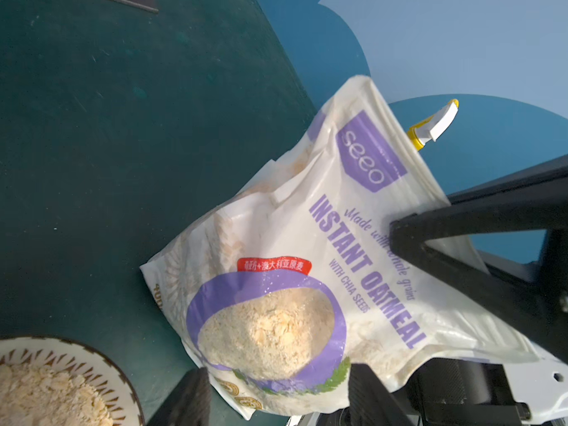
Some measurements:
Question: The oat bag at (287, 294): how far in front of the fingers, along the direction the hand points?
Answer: Estimated 1.7 inches.

